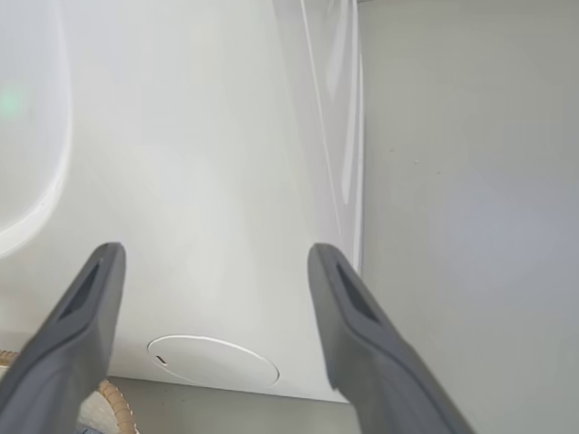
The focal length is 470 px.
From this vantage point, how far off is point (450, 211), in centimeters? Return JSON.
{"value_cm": 50.9}
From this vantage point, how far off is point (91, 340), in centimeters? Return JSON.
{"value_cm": 7.5}
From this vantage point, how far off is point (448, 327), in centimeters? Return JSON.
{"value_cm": 43.3}
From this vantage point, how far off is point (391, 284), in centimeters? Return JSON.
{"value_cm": 46.7}
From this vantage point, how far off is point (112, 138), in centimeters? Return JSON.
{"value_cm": 17.9}
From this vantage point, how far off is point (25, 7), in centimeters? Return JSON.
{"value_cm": 15.3}
